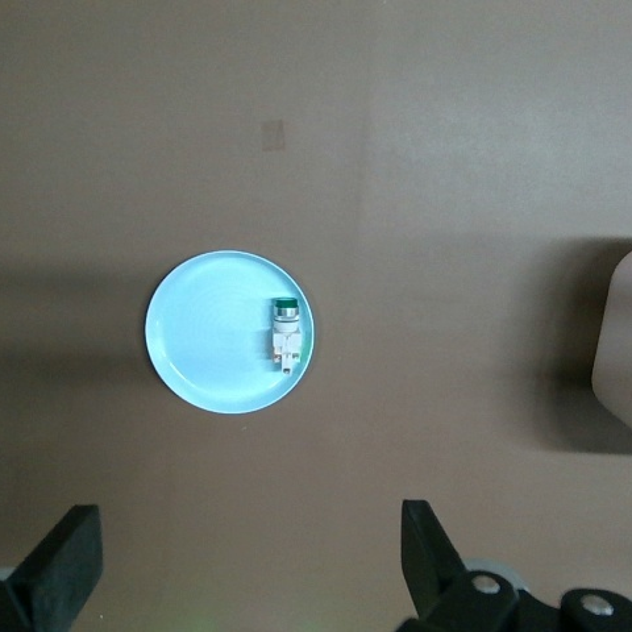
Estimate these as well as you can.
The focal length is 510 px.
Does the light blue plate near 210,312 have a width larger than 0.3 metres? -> no
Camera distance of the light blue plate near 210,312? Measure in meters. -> roughly 0.570 metres
